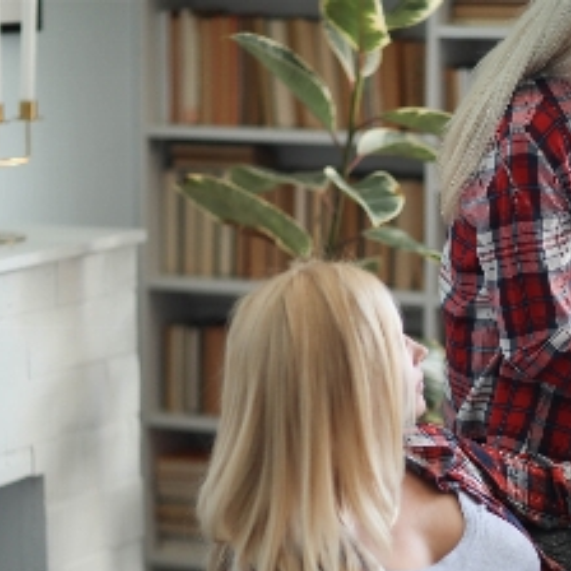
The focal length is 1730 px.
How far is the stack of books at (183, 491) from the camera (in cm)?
399.2
